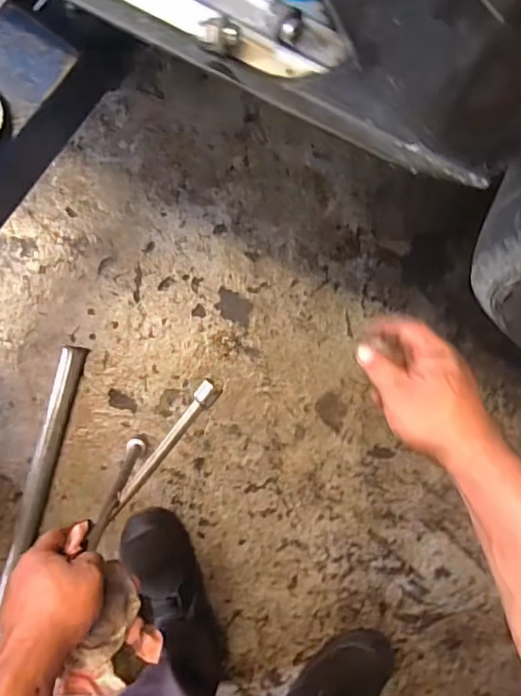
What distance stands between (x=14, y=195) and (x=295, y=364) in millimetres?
536

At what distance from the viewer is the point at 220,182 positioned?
925 mm

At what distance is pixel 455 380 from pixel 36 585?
0.376 meters

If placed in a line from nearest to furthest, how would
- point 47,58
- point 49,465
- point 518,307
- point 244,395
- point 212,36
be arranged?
point 212,36, point 47,58, point 518,307, point 49,465, point 244,395

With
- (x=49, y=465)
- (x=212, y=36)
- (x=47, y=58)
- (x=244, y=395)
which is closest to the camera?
(x=212, y=36)

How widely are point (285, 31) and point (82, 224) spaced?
56.6 centimetres

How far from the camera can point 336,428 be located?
37.63 inches

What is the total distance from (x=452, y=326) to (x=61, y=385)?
0.672m

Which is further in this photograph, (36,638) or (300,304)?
(300,304)

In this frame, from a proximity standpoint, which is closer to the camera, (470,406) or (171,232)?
(470,406)

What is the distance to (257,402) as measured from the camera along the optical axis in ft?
3.073

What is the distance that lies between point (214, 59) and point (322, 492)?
2.351 feet

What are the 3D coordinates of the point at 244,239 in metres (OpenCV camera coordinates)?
(-0.027, -0.185, 0.932)

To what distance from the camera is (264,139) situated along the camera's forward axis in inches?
37.08

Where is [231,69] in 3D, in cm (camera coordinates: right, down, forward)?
(-2.3, -22.1, 42.3)

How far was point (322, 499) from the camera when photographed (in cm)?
94.3

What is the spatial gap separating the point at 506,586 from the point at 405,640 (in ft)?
2.220

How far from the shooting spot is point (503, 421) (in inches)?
39.87

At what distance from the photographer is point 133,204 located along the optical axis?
0.901 metres

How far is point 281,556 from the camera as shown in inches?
36.68

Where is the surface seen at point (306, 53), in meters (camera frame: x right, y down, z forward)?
(0.038, -0.240, 0.438)

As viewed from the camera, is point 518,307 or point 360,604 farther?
point 360,604

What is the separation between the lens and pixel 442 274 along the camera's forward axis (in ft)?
3.218
